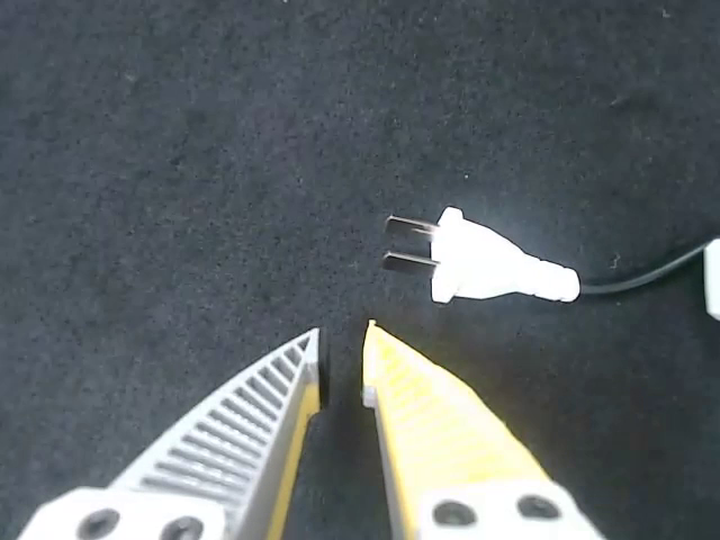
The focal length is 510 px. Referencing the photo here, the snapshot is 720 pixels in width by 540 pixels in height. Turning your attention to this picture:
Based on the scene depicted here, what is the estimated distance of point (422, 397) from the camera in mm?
103

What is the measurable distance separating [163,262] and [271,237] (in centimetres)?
3.1

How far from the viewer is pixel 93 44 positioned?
15.4 centimetres

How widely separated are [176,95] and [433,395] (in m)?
0.11

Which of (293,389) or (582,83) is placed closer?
(293,389)

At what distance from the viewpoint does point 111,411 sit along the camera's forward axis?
0.14m

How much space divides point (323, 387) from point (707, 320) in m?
0.11

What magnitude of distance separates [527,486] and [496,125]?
0.10 m

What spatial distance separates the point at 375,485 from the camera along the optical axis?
0.14 m

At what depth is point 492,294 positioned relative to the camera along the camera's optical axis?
0.437 ft

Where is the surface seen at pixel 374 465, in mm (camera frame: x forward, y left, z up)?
(138, -7, -54)

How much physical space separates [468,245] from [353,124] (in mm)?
49

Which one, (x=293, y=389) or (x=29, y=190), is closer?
(x=293, y=389)

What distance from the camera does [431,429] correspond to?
3.71 inches

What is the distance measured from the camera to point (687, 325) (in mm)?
141

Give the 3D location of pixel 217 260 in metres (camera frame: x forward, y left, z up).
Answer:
(0.145, 0.037, 0.001)

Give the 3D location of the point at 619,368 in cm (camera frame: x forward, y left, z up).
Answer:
(14.0, -7.4, -2.8)

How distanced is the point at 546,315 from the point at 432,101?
6.9 cm

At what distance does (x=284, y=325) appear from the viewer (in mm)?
143

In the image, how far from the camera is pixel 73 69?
15.3 centimetres

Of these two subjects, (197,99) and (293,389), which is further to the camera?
(197,99)
